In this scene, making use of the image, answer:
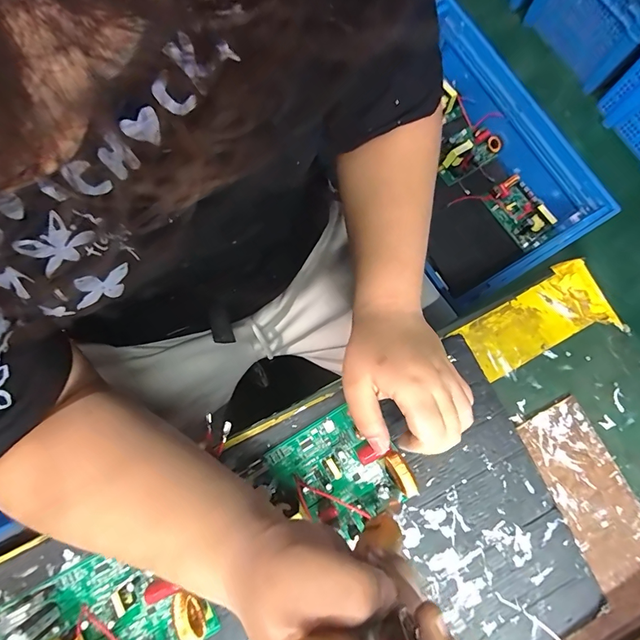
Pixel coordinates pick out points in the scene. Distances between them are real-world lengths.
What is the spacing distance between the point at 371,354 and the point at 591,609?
0.927 ft

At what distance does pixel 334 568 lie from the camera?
0.168 meters

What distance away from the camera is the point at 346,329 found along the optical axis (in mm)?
546

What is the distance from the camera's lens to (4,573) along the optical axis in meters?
0.319

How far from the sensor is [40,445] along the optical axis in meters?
0.269

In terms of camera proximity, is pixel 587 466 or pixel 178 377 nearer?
pixel 587 466

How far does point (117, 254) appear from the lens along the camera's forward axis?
10.69 inches

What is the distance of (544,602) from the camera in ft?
1.072

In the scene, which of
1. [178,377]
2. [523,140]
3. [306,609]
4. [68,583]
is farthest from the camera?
[523,140]

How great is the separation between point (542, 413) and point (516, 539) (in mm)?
111

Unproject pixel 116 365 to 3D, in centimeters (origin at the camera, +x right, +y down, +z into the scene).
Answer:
(-23.2, 5.2, 45.0)

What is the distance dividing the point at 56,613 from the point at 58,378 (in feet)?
0.593

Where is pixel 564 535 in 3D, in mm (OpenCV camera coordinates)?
(208, 184, 337)

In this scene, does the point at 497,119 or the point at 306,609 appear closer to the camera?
the point at 306,609

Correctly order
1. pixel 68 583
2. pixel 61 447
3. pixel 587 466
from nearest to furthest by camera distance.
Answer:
1. pixel 61 447
2. pixel 68 583
3. pixel 587 466

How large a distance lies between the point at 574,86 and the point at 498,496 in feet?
5.329

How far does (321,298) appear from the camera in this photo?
0.515m

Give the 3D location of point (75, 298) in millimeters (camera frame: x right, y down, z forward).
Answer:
(-169, -15, 274)

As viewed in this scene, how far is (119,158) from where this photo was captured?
226mm

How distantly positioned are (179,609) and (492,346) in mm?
340

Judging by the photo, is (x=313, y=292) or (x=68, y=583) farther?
(x=313, y=292)

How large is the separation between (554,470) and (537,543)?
6.3cm

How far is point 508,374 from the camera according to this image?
0.374 metres
